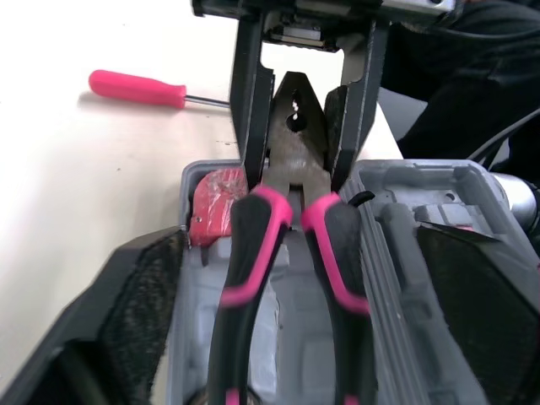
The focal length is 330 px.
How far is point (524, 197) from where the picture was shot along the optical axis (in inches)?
13.41

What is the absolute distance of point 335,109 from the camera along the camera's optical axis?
12.4 centimetres

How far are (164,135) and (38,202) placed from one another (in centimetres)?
10.7

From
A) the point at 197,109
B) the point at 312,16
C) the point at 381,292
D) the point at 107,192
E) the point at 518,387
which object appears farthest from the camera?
the point at 197,109

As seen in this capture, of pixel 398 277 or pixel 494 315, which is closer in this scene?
pixel 494 315

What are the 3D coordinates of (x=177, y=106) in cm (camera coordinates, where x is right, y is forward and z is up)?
(-8.6, 30.3, 8.8)

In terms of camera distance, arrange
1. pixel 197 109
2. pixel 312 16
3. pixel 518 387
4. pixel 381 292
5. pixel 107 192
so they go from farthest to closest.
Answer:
1. pixel 197 109
2. pixel 107 192
3. pixel 381 292
4. pixel 312 16
5. pixel 518 387

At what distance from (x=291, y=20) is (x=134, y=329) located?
0.11 m

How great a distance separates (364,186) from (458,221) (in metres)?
0.07

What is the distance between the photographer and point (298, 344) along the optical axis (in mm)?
190

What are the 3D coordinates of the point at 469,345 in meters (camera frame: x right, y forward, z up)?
(0.045, 0.076, -0.033)

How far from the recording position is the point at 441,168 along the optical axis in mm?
265

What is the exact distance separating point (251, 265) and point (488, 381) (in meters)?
0.06

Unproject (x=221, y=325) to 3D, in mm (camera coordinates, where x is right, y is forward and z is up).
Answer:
(-14, 93, -34)

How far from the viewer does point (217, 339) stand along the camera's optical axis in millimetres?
92

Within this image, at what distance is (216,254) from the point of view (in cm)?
21.5

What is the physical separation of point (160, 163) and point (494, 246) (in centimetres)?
24.2

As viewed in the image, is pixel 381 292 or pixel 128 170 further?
pixel 128 170

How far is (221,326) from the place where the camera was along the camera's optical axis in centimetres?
9.3

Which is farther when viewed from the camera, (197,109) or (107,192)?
(197,109)

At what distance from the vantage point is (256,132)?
0.382ft

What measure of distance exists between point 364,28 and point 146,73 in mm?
271

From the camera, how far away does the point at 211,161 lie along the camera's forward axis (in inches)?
9.79
